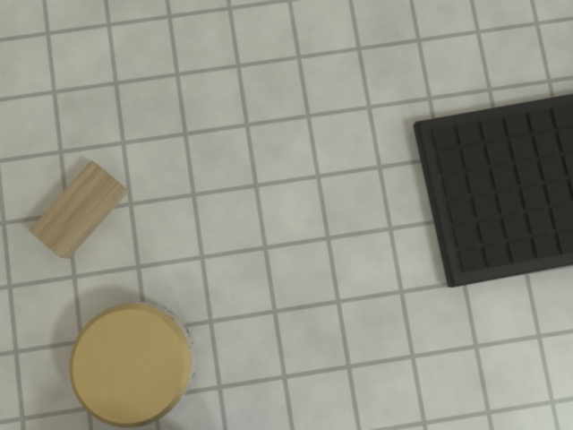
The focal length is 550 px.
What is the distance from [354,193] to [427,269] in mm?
81

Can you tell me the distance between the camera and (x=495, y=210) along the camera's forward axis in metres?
0.416

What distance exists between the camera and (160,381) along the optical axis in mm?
381

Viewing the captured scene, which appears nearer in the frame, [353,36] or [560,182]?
[560,182]

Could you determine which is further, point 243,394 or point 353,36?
point 353,36

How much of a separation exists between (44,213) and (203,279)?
0.419 ft

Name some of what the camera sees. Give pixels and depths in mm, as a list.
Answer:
- block (79, 210): 411 mm
- can (132, 364): 382 mm

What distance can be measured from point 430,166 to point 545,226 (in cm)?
9.7

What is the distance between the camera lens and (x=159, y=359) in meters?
0.382

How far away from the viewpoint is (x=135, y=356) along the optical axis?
382mm

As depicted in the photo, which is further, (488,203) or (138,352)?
(488,203)

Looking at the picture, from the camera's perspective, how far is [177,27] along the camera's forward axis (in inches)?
17.59

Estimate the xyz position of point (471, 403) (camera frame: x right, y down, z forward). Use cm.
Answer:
(13.9, 14.2, 41.6)

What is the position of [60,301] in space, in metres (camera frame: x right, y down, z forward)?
(-0.172, 0.066, 0.420)

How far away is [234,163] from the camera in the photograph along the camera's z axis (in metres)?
0.434

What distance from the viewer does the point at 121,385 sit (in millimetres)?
380

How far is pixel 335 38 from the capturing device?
44.7 cm

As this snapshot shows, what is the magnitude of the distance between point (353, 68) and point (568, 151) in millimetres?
178
